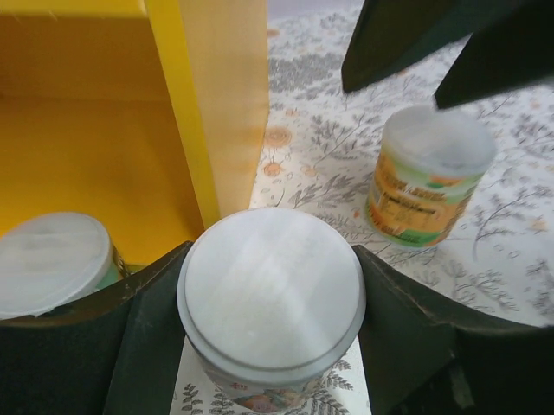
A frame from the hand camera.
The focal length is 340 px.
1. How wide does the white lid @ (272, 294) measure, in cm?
Around 6.3 cm
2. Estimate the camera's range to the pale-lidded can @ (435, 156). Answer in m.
Around 0.216 m
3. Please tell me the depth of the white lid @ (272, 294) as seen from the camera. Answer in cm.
Around 11.2 cm
